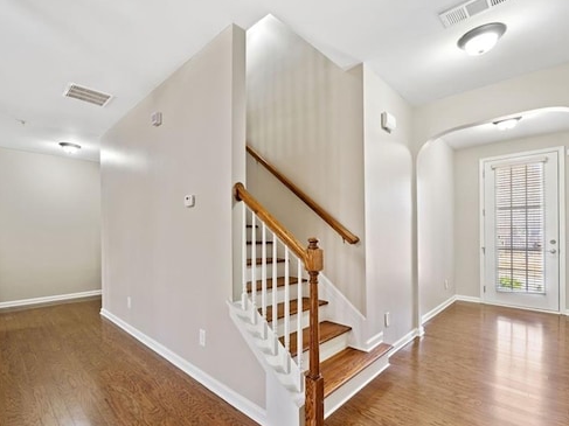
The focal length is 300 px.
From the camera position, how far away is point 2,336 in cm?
331

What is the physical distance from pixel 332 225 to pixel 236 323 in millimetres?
1173

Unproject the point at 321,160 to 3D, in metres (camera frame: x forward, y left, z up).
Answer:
(2.90, -0.35, 0.49)

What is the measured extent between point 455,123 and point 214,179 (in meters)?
2.54

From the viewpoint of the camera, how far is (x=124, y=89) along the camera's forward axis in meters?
3.09

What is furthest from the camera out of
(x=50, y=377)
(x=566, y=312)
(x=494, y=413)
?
(x=566, y=312)

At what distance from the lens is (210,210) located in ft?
7.39

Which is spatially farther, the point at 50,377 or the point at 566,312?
the point at 566,312

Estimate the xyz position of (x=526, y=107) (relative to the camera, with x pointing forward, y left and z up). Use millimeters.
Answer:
(2776, -2128, 919)

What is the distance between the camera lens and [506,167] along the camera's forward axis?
478cm

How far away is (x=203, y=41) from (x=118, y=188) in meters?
2.26

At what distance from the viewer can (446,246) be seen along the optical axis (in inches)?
189

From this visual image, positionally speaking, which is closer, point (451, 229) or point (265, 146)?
point (265, 146)

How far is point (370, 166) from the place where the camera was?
2.66 m

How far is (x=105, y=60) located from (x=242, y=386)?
9.18 ft

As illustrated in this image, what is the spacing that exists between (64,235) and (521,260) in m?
7.52

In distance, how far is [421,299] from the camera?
3.77 meters

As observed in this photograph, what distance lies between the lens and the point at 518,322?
3.82 meters

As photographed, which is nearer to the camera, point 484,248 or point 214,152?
point 214,152

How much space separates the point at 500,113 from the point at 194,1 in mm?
2778

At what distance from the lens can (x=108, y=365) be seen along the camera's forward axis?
2.57m

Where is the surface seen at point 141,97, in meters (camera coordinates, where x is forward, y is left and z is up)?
(3.26, 1.54, 1.23)

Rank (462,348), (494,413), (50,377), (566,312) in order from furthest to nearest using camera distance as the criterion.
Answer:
(566,312) → (462,348) → (50,377) → (494,413)
